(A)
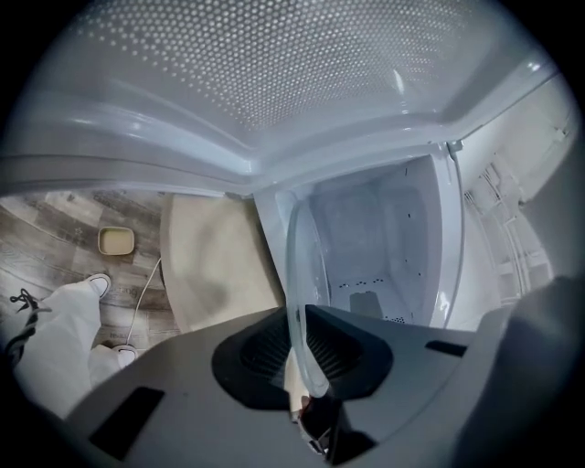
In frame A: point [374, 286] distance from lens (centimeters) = 34.3
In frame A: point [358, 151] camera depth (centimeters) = 10.4
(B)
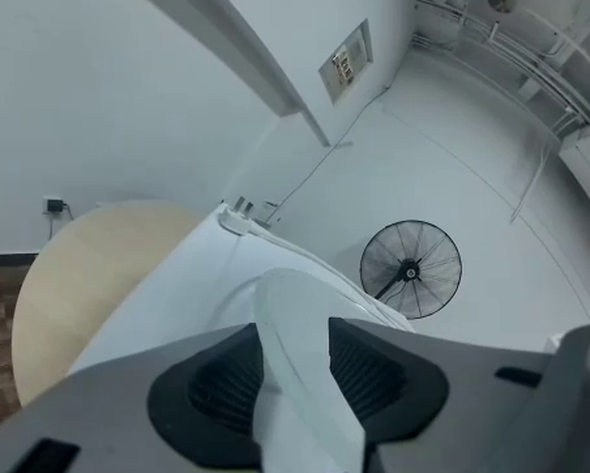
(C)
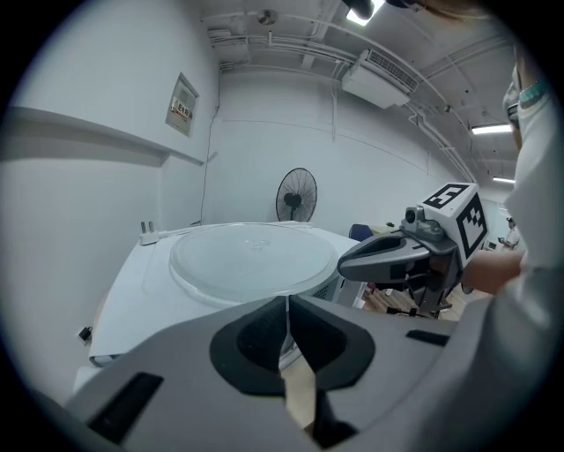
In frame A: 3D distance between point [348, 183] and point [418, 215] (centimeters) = 18.5
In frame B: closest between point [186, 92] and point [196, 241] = point [196, 241]
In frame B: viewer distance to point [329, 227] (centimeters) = 186.8
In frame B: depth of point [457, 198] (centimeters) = 144.4
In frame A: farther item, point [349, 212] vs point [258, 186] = point [349, 212]
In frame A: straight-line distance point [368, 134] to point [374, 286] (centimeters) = 37.4
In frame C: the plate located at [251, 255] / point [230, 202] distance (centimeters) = 177.5
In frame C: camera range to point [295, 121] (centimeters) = 159.4
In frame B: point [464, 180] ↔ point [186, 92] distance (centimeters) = 214.9
